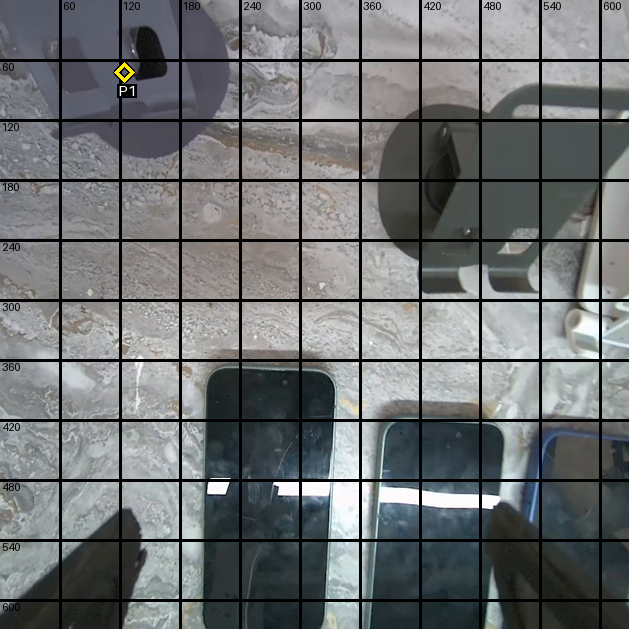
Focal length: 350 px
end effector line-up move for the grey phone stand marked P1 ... 69 mm left and 108 mm up.
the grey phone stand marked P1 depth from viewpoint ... 134 mm.
